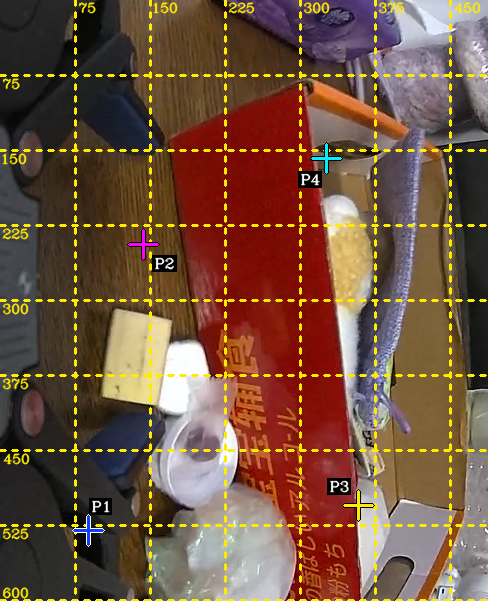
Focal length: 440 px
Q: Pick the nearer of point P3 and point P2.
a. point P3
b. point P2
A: b
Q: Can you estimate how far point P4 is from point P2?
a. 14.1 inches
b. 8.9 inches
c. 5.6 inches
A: c
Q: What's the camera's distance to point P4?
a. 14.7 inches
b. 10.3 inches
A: b
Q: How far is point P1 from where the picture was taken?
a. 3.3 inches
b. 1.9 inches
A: a
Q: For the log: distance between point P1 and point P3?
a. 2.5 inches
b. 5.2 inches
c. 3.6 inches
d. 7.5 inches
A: d
